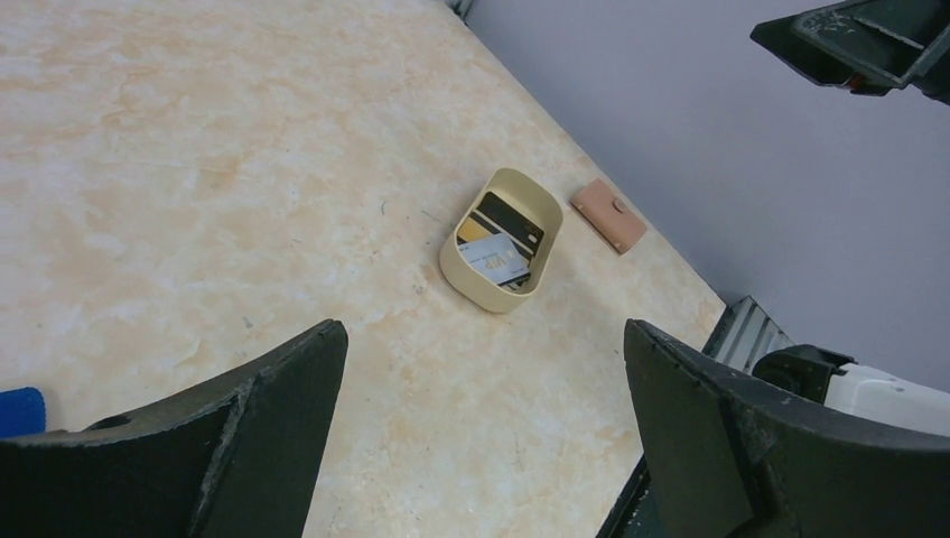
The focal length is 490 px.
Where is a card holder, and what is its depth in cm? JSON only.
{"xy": [598, 204], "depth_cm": 67.7}
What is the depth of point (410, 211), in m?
0.52
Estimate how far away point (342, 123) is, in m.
0.54
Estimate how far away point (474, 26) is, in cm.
91.5
